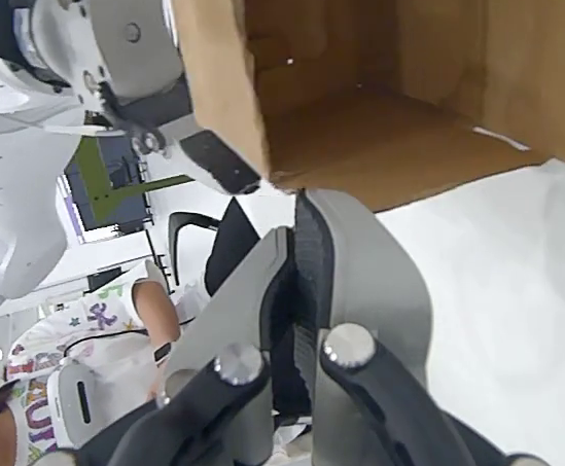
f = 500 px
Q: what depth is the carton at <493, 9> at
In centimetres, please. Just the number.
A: 13.9
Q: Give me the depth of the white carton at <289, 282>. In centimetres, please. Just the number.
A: White carton not found
